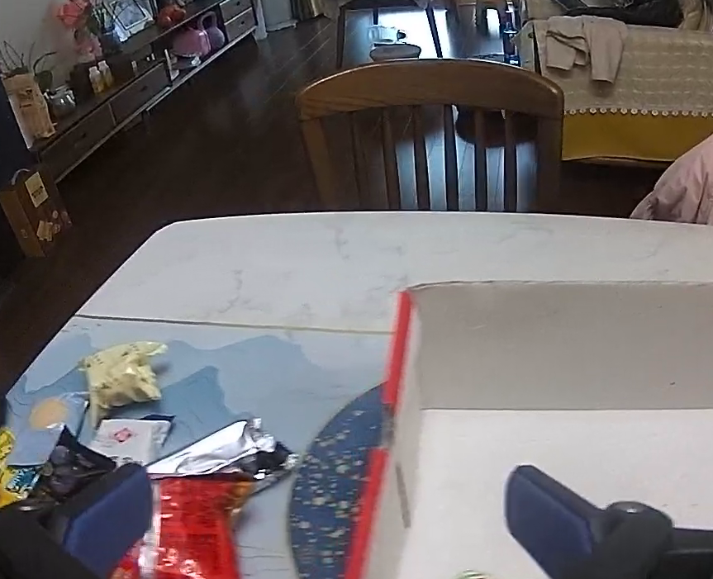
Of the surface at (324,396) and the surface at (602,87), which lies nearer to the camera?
The surface at (324,396)
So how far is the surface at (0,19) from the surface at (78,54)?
Approximately 0.54m
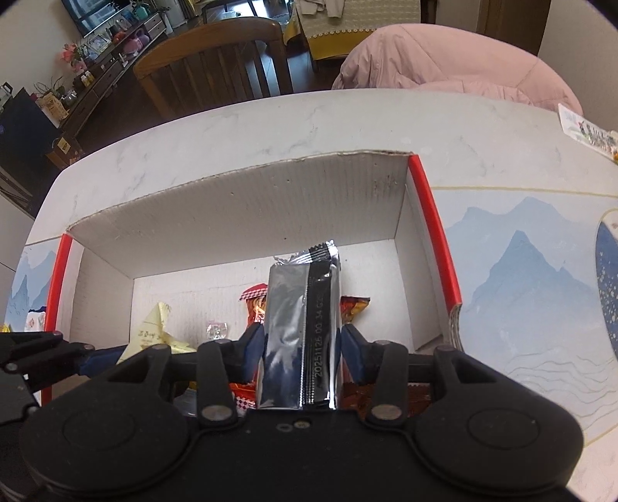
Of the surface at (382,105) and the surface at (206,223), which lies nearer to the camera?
The surface at (206,223)
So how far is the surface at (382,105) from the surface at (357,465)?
Approximately 0.38m
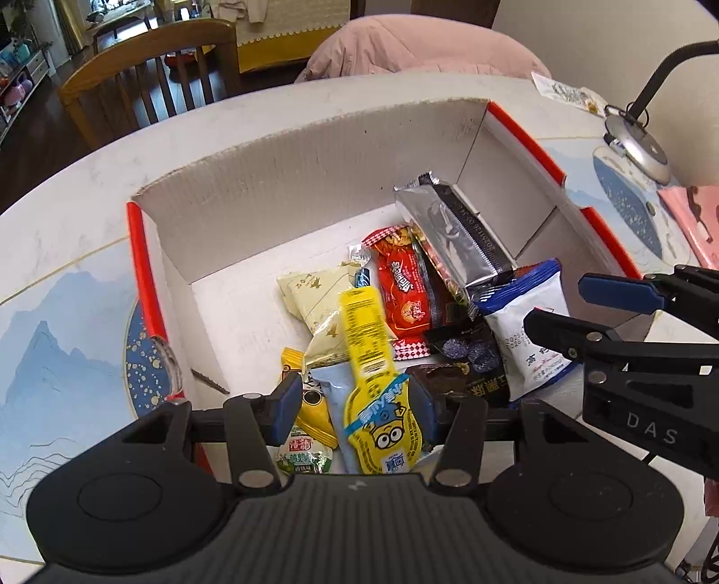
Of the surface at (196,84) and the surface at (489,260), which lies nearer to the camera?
The surface at (489,260)
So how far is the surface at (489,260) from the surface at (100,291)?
Approximately 0.32m
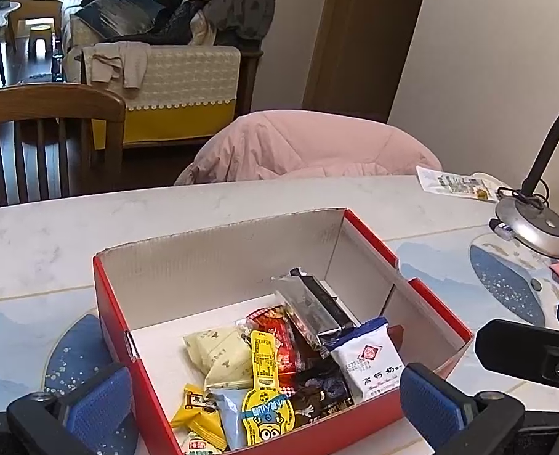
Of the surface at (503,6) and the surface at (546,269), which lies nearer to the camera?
The surface at (546,269)
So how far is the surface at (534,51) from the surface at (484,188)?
Approximately 0.38m
